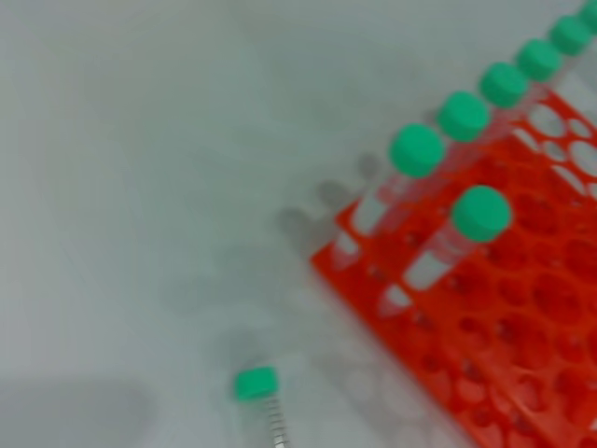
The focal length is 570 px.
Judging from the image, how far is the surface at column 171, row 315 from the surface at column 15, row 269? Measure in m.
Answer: Roughly 0.079 m in a straight line.
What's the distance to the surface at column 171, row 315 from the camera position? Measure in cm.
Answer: Somewhere near 29.2 cm.
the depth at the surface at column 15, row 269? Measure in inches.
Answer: I'd say 11.1 in.
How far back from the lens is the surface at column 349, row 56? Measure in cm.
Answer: 43.0 cm.
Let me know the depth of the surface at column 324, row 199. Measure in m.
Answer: Somewhere near 0.357 m.
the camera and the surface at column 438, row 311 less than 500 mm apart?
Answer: Yes
